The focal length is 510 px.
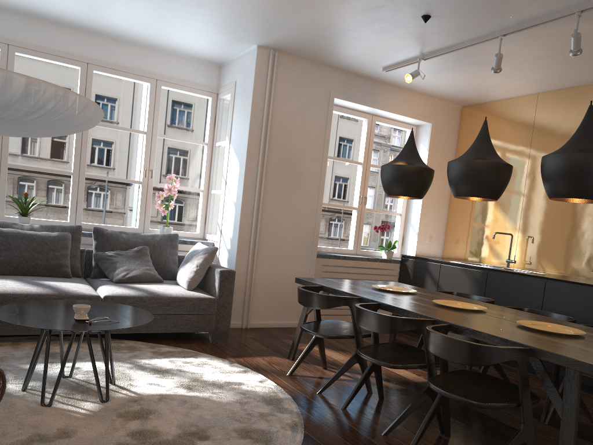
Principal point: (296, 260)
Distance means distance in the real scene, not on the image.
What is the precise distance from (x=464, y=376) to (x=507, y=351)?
481 mm

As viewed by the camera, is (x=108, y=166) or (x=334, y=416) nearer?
(x=334, y=416)

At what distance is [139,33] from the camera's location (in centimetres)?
499

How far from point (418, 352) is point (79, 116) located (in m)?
2.37

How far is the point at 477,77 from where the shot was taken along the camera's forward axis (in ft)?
17.1

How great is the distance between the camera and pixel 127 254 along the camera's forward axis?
472 cm

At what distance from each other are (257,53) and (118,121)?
5466 centimetres

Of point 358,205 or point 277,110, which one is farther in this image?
point 358,205

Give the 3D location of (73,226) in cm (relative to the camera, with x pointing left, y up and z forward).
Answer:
(204, 31, 470)

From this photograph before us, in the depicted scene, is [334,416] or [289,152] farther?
[289,152]

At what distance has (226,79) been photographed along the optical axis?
18.4 ft

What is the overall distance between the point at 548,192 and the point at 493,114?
11.7 ft

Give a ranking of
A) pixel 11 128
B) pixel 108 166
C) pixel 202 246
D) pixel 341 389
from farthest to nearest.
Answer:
pixel 108 166 → pixel 202 246 → pixel 341 389 → pixel 11 128

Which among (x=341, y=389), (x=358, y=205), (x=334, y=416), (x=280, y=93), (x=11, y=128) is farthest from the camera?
(x=358, y=205)

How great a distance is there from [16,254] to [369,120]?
3970mm

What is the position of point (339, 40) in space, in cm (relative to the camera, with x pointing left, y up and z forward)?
(-38, 198, 459)

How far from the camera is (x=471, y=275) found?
5.26 meters

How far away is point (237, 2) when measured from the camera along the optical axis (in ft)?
13.2

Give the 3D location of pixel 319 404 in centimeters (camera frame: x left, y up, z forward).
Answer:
(-15, -91, 325)

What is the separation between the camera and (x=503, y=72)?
16.3ft

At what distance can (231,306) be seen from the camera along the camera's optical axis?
454 cm

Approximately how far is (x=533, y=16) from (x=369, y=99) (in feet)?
7.18

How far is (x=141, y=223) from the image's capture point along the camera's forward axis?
18.2 feet
